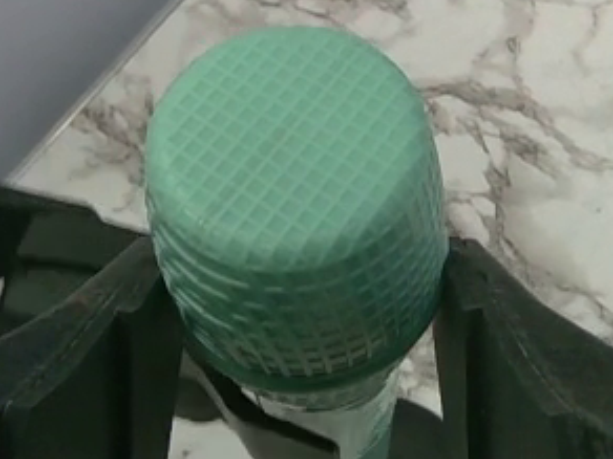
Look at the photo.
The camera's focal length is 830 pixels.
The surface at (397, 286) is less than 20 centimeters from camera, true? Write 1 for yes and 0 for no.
1

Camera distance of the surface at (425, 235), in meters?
0.107

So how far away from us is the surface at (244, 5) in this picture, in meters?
0.622

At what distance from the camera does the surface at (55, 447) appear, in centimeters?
8.0

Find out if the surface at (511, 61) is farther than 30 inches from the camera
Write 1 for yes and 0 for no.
0

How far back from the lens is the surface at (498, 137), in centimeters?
50.9

